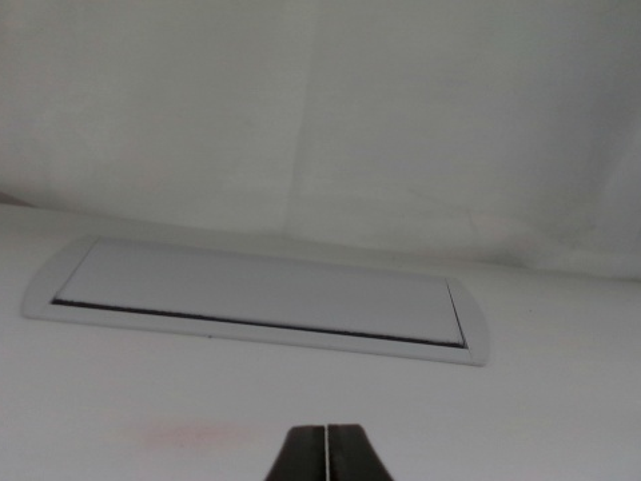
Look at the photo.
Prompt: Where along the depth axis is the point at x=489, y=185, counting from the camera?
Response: 20.5 in

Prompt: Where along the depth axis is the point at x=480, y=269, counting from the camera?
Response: 22.0 in

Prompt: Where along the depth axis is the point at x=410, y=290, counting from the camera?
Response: 20.1 in

